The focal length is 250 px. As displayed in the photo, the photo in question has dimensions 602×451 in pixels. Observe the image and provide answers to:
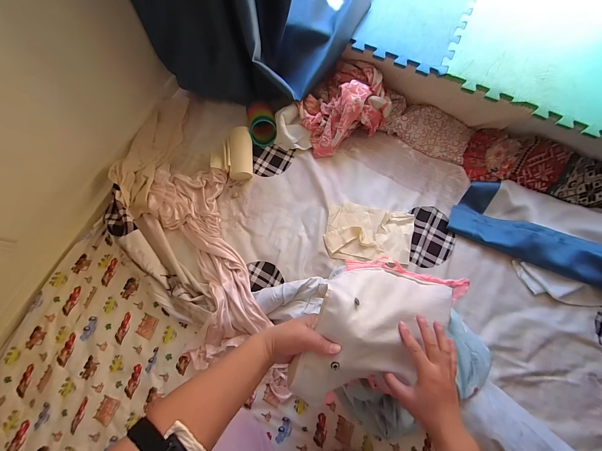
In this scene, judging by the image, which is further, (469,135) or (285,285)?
(469,135)

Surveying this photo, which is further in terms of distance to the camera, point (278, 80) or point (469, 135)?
point (469, 135)

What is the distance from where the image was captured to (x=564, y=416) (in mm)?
661

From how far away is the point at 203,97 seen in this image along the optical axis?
34.41 inches

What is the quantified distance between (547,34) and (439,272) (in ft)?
2.546

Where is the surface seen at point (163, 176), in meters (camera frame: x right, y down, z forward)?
(-0.426, -0.154, 0.793)

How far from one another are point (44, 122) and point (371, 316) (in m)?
0.930

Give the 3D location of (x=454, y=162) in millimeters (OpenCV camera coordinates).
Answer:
(512, -211, 852)

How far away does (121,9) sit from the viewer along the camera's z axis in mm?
740

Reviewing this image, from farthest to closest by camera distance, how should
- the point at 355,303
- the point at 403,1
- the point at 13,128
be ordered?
1. the point at 403,1
2. the point at 13,128
3. the point at 355,303

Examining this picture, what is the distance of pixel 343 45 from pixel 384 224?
53.3 centimetres

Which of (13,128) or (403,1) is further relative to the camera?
(403,1)

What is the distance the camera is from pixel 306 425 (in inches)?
25.38

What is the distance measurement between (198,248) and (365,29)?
80.1 cm

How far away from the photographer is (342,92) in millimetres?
752

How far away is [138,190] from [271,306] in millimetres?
529

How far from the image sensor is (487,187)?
76.5 centimetres

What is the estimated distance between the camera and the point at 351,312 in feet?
1.202

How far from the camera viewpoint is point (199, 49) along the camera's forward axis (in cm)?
71.3

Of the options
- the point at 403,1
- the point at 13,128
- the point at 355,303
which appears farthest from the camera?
the point at 403,1

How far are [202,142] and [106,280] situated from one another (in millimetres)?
512

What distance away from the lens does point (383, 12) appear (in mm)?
772

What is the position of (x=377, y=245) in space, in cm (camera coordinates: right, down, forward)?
(23.1, 5.9, 76.8)
